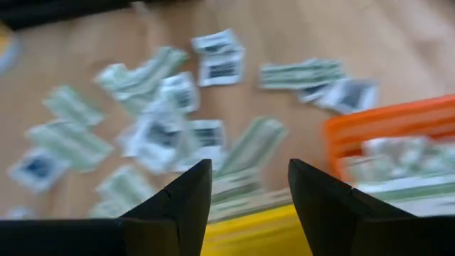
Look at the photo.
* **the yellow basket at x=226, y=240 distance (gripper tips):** 66 mm.
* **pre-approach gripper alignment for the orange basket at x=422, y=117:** 138 mm right, 2 mm up.
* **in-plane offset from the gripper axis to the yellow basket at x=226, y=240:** 14 mm left, 62 mm down.
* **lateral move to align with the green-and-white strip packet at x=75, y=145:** 182 mm left.
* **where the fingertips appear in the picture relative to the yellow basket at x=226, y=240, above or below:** Above.
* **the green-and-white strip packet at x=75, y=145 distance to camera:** 250 mm.
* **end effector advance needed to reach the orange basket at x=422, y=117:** 74 mm.
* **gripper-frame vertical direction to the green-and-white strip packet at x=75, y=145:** Down.
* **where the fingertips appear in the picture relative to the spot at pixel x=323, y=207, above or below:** Above.
